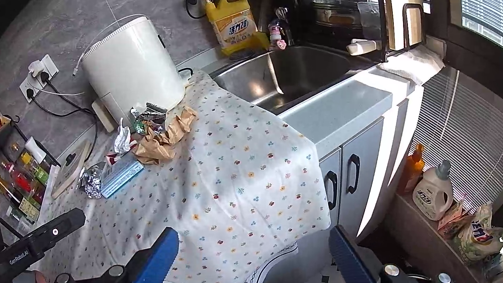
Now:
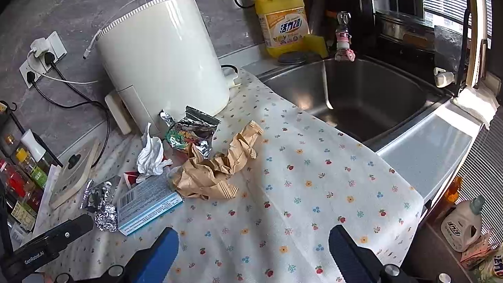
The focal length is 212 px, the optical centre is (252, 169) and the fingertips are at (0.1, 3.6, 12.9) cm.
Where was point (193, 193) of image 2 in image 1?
[148, 160]
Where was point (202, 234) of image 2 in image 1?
[152, 185]
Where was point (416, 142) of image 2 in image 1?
[323, 103]
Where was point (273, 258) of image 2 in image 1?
[187, 190]
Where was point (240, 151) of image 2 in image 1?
[177, 127]
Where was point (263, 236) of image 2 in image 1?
[184, 179]
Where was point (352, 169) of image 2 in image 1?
[253, 128]
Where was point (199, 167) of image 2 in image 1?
[150, 140]
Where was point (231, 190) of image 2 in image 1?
[169, 153]
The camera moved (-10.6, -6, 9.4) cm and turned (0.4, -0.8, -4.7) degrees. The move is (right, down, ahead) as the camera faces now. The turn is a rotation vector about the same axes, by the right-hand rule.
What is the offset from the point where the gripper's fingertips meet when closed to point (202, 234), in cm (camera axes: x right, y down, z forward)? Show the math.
In image 1: (152, 185)
Lens distortion: small
Without the rotation = (152, 185) rotated by (-0.4, 0.8, 4.7) degrees = (155, 178)
Shift in y = 178 - 234 = -56 px
Pixels from centre = 178 - 169 = 9 px
Depth = (focal length × move down - pixels from centre × move ahead) / shift = (212 × (-6) - 9 × 9.4) / (-56) = (-1272 - 84.6) / (-56) = -1356.6 / (-56) = 24.2 cm
Right of the camera ≈ -6.0 cm
Down from the camera ≈ 7.8 cm
Offset = (right, down, depth) - fingertips = (-6.0, 7.8, 24.2) - (0.1, 3.6, 12.9) = (-6.1, 4.2, 11.3) cm
Between the fingers? no
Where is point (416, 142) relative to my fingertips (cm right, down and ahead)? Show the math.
In image 1: (323, 103)
Lens distortion: too large to triangulate
Estimated depth ≈ 23.5 cm
Right of the camera ≈ 23.7 cm
Down from the camera ≈ -3.9 cm
Offset = (right, down, depth) - fingertips = (23.7, -3.9, 23.5) - (0.1, 3.6, 12.9) = (23.6, -7.5, 10.6) cm
Between the fingers? no
